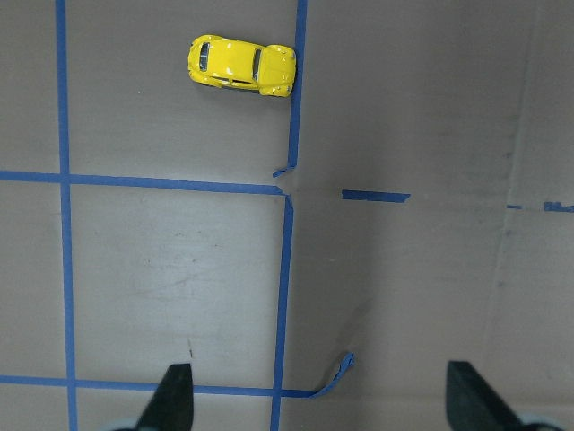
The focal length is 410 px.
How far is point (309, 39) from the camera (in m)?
0.425
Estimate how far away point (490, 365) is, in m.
0.492
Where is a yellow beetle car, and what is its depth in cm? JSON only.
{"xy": [220, 62], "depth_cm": 39.6}
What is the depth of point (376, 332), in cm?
48.2
